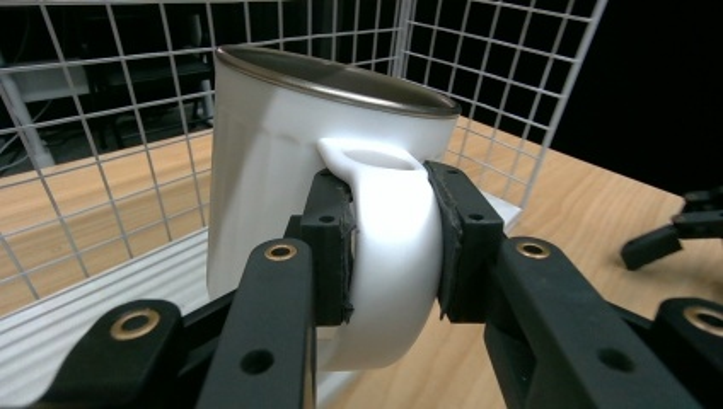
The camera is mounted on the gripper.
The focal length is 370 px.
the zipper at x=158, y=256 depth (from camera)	Not in view.
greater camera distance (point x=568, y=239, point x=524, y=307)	Point x=568, y=239.
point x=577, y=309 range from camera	2.3 inches.
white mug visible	Yes.
